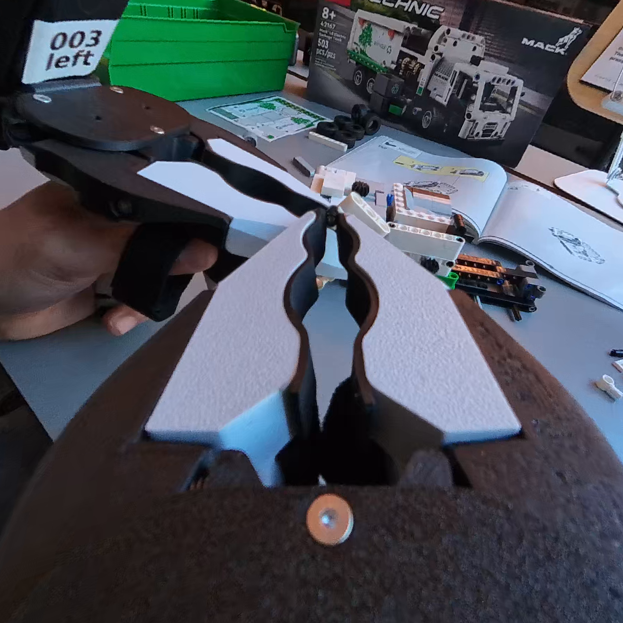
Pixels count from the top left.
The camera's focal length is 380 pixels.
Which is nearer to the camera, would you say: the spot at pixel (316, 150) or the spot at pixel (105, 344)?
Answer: spot at pixel (105, 344)
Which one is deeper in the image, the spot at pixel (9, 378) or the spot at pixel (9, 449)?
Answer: spot at pixel (9, 449)
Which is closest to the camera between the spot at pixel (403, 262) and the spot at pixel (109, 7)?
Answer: spot at pixel (403, 262)
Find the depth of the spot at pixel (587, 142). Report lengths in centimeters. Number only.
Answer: 115.4
